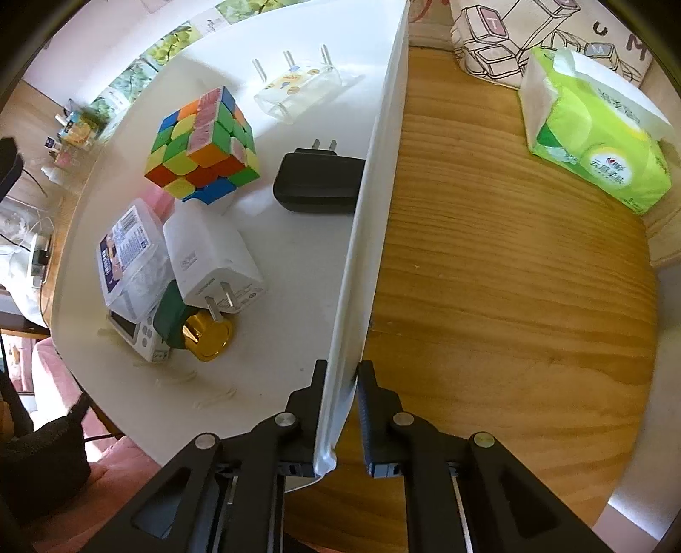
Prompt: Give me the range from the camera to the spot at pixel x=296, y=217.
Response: approximately 17.8 cm

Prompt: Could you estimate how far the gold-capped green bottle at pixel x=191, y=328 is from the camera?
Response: approximately 15.3 cm

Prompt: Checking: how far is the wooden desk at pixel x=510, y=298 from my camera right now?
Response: approximately 14.3 cm

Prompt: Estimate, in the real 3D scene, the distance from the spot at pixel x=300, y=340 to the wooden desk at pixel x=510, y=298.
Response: approximately 13.7 cm

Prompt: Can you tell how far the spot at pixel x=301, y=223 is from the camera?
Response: approximately 17.7 cm

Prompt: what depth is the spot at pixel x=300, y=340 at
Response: approximately 16.5 cm

